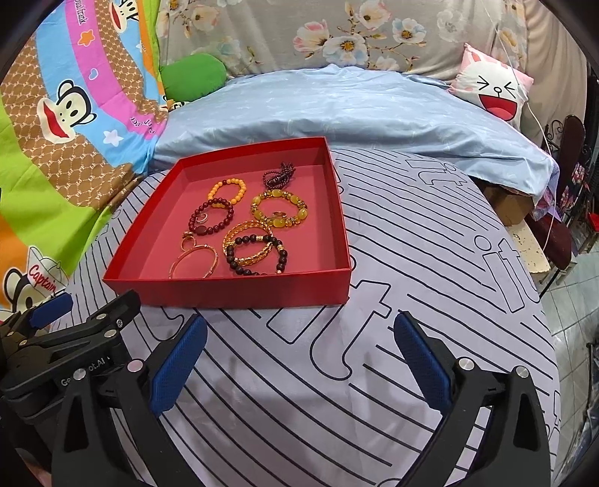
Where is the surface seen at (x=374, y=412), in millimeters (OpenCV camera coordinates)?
(54, 116, 133)

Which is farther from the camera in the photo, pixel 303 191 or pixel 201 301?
pixel 303 191

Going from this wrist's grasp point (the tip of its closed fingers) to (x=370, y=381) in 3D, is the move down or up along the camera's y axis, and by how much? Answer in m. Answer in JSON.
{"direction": "down", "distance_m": 0.060}

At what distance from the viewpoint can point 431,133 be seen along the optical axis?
400 millimetres

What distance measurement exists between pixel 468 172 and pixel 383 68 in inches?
34.79

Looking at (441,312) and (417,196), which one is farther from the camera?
(417,196)

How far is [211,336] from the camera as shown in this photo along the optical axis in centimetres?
18.5

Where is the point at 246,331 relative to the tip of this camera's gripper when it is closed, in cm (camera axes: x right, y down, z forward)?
(-4.7, 3.1, 5.7)

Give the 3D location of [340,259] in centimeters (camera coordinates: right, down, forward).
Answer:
(3.6, 0.6, 20.5)

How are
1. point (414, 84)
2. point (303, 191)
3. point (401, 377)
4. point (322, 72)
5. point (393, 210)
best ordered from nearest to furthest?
1. point (401, 377)
2. point (393, 210)
3. point (303, 191)
4. point (414, 84)
5. point (322, 72)

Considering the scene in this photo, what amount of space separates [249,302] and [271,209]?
137 mm

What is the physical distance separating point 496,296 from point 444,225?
107 millimetres

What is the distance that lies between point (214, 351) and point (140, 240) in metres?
0.174

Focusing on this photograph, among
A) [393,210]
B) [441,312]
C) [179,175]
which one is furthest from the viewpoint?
[179,175]

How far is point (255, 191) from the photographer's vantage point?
0.315 metres

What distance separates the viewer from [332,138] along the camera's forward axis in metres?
0.438

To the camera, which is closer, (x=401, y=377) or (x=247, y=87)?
(x=401, y=377)

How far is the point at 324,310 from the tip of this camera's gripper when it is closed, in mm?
67

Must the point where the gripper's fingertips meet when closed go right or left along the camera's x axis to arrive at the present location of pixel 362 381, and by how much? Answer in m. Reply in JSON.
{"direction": "right", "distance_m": 0.045}

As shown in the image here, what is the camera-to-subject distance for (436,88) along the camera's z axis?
732mm

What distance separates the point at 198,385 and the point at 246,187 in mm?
265

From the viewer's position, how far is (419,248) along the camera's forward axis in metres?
0.222

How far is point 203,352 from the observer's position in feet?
0.576

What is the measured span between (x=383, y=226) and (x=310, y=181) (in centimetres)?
12.7

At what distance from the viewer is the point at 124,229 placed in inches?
12.09

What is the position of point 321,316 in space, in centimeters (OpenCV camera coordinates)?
(1.7, 5.4, 18.9)

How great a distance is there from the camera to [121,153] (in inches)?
16.51
